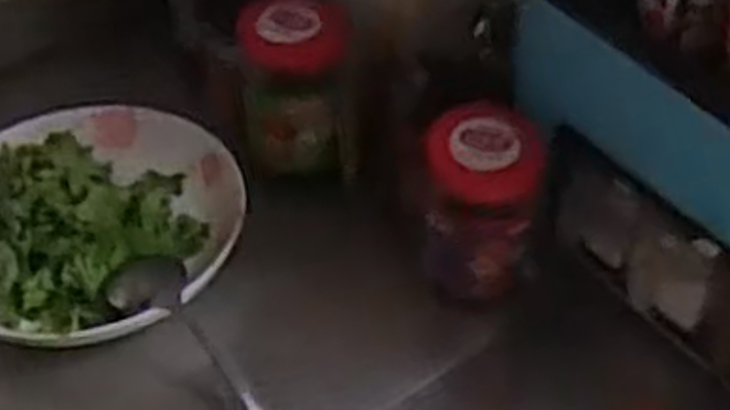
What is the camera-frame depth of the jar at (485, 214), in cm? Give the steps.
Edge pixels: (484, 101), (484, 303)
Physical size across the line of sight: about 11.9 cm
Size in pixels = 303 - 101 = 202 px
Focal length: about 1200 px
Depth = focal length * physical size / size in pixels = 1200 * 11.9 / 202 = 70.7 cm
